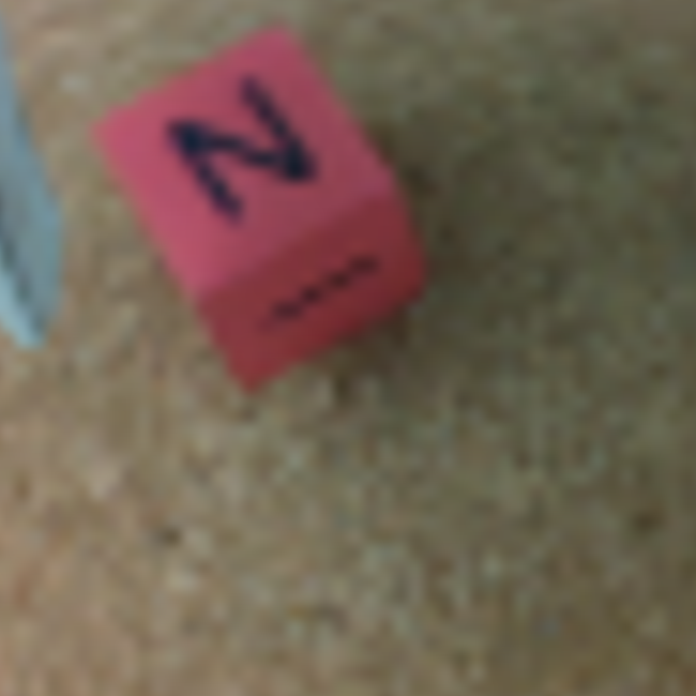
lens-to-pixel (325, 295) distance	24.4 centimeters
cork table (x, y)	(567, 627)
